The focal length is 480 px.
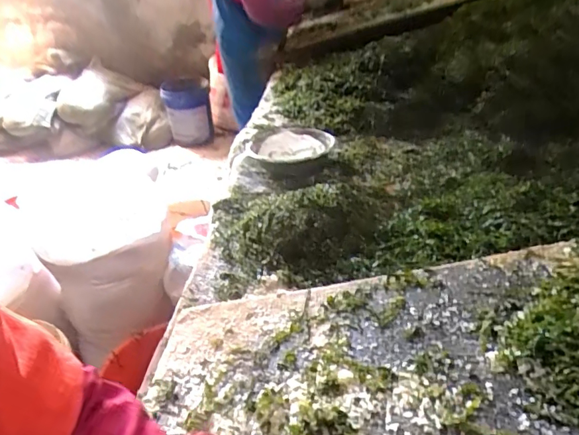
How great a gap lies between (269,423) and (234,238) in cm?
46.1

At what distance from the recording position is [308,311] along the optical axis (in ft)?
1.921

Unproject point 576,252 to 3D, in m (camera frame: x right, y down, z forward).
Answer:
(0.311, 0.038, 0.520)

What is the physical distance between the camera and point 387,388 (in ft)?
1.501

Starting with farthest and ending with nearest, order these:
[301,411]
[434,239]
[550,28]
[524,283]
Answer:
[550,28]
[434,239]
[524,283]
[301,411]

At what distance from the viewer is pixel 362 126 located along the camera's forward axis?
3.925ft

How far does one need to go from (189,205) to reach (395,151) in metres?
0.974

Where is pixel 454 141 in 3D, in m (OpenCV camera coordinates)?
(0.389, -0.179, 1.129)

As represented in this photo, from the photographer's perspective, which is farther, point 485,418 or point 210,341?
point 210,341

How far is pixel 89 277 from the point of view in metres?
1.393

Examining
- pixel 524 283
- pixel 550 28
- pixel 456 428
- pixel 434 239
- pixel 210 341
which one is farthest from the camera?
pixel 550 28

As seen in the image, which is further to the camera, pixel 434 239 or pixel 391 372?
pixel 434 239

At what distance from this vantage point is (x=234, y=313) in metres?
0.618

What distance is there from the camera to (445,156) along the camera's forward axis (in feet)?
3.520

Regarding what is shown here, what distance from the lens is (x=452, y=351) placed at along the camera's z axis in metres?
0.469

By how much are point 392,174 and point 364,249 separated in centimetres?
29.9

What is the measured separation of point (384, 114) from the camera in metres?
1.300

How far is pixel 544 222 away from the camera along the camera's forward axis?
2.402ft

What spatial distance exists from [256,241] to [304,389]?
39.1 centimetres

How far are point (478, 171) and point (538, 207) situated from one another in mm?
255

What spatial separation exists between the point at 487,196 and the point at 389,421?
54.4 cm

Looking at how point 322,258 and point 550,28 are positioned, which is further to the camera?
point 550,28

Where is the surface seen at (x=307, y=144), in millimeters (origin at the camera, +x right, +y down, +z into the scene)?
(44, -178, 1166)
